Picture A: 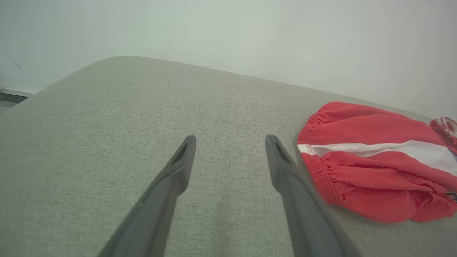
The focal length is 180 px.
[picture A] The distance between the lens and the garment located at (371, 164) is 19cm.
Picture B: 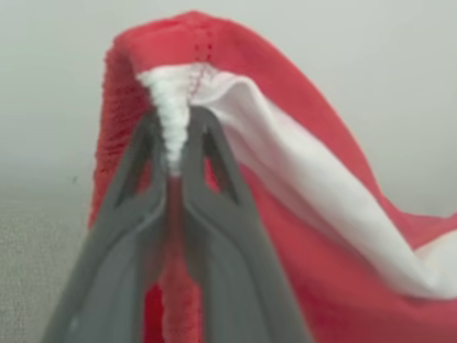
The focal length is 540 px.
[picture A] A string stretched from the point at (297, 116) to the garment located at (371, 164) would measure 14cm.
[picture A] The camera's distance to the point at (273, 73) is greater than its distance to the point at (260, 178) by 43cm.
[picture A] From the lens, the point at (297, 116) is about 30cm away.
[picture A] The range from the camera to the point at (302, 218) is 6cm.
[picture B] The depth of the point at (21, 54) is 44cm.
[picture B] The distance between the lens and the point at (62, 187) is 55cm.
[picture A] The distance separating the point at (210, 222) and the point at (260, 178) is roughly 7cm.
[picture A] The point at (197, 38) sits 56cm from the camera.
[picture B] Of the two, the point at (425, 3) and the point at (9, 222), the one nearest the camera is the point at (9, 222).
